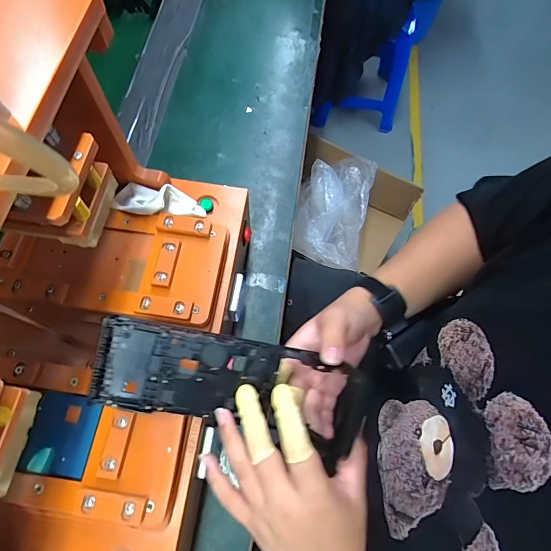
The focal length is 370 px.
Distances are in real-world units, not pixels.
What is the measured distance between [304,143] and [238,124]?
128mm

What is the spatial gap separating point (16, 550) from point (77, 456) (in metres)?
0.100

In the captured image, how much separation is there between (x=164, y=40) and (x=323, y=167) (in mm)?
498

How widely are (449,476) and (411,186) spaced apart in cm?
90.8

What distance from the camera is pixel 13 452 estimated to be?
0.246m

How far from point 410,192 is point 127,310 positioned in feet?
3.146

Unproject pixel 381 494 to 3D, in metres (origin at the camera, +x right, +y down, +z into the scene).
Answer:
(0.114, 0.234, 0.397)

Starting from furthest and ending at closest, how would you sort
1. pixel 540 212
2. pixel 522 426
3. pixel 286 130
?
pixel 286 130 > pixel 540 212 > pixel 522 426

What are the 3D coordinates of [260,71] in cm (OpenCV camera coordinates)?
(-3.0, -40.6, 73.8)

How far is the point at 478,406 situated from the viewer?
30.6 centimetres

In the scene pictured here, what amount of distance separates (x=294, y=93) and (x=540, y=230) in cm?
57.8

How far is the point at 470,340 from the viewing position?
1.056ft

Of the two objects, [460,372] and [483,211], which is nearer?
[460,372]

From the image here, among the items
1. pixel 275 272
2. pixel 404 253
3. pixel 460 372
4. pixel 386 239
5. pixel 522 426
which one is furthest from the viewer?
pixel 386 239

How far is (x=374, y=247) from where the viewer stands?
4.119 ft

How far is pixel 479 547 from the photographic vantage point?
0.265 m

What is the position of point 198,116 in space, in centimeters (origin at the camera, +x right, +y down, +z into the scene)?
(-14.2, -29.5, 68.9)

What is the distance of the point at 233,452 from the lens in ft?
0.960

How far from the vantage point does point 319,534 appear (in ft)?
0.867

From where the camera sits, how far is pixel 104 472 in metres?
0.325

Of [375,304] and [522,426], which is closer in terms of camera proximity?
[522,426]

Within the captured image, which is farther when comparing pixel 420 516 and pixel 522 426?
pixel 420 516

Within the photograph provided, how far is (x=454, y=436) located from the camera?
340 millimetres
